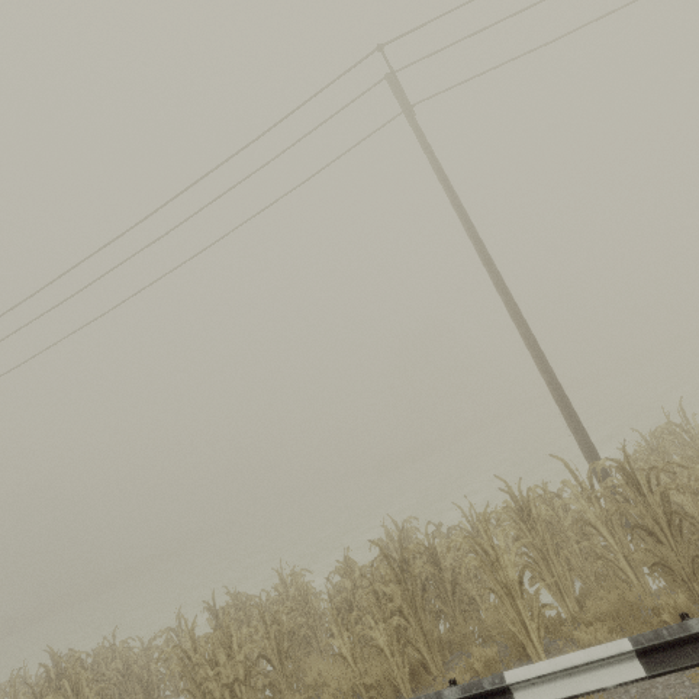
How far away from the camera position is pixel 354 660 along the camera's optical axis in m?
6.63

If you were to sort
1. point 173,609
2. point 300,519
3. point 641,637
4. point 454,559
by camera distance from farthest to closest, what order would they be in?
1. point 300,519
2. point 173,609
3. point 454,559
4. point 641,637

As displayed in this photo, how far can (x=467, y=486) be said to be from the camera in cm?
2596

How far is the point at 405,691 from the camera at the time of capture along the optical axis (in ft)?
20.5

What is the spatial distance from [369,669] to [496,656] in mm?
1758

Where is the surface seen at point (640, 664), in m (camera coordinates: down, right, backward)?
(2.48, 2.27, -3.78)

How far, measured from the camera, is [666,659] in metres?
3.74

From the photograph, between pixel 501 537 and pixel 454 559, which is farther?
pixel 454 559

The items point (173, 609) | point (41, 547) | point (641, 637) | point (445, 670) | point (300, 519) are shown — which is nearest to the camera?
point (641, 637)

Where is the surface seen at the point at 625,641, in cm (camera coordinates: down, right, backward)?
(232, 218, -381)

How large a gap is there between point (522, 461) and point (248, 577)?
54.8ft

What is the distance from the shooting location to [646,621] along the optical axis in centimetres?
547

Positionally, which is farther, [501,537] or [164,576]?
[164,576]

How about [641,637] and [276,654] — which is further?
[276,654]
